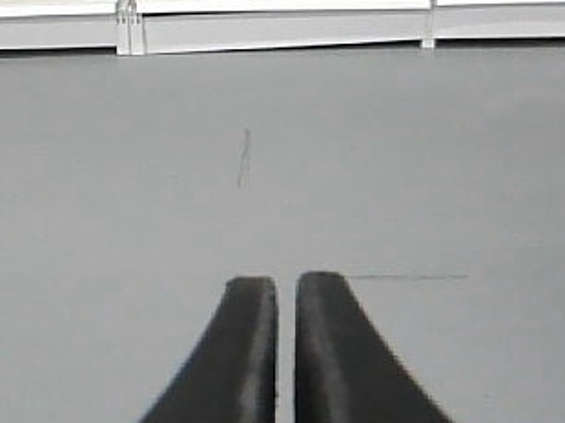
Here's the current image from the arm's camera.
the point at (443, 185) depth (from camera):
2.0 metres
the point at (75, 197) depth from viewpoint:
2.0 metres
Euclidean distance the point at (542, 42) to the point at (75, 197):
1.5 metres
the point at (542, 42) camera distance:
2.7 metres
